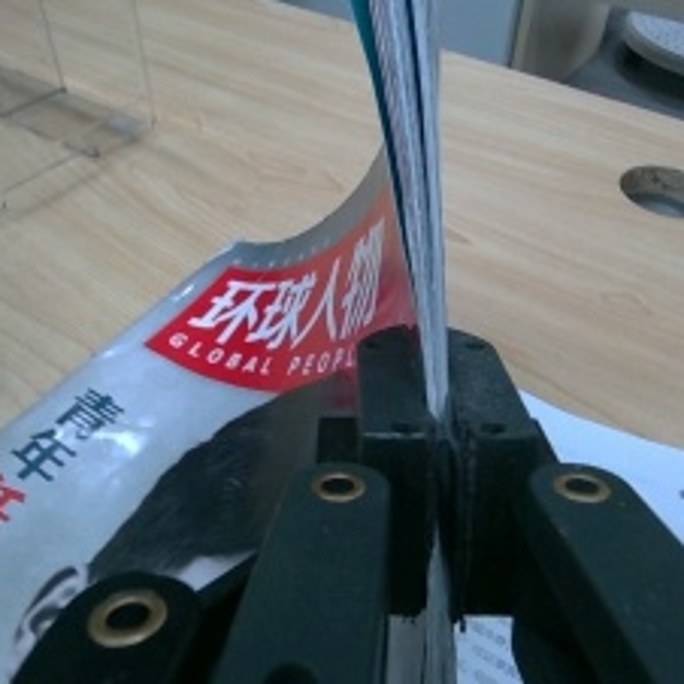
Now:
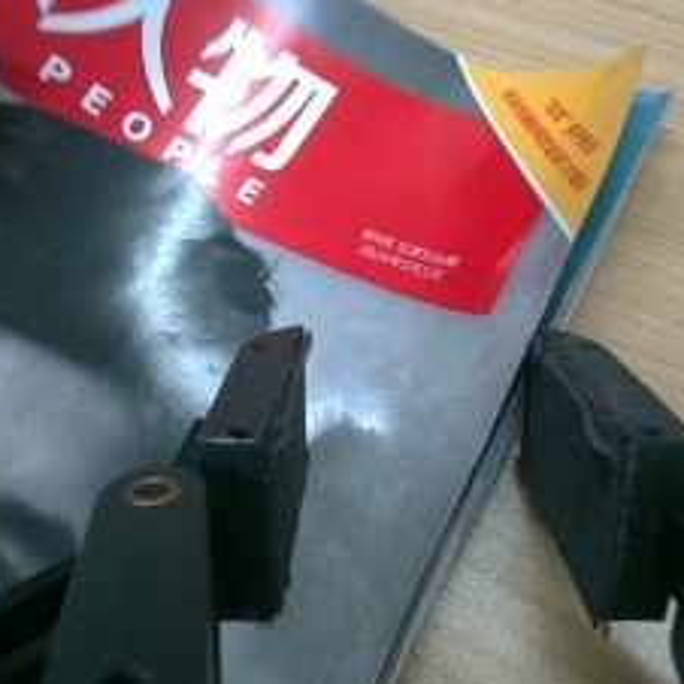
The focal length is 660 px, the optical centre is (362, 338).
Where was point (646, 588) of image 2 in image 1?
on the gripper
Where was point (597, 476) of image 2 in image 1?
on the gripper
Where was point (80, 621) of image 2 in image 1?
on the gripper
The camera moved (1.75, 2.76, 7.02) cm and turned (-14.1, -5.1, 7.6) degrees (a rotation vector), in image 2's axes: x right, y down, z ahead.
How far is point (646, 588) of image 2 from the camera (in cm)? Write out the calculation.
Same point in image 1: it moves with the camera, so can't triangulate
Depth: about 7.1 cm
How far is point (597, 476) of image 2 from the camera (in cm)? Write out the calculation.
Same point in image 1: it moves with the camera, so can't triangulate
Depth: about 7.2 cm
